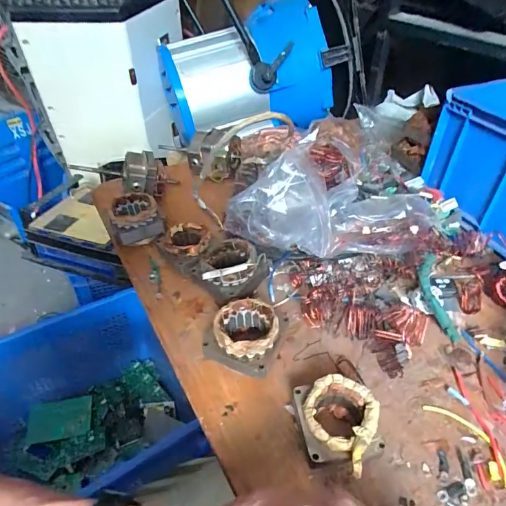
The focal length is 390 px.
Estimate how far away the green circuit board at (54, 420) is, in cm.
98.6
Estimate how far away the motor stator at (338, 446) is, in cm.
37.7
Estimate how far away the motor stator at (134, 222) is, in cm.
62.0
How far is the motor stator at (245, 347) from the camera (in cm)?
45.5
